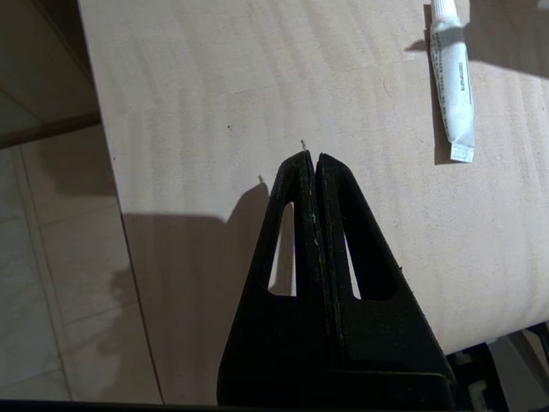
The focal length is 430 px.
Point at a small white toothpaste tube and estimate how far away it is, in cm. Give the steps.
Location: (452, 79)
Opposite edges: (435, 80), (469, 75)
Apparent span = √((469 - 435)² + (80 - 75)²) = 34 px
True span ≈ 1.4 cm
Distance = focal length · true span / apparent span = 430 · 1.4 / 34 = 17.7 cm
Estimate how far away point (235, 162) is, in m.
0.168
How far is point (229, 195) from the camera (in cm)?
16.6
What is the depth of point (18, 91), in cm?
70.9
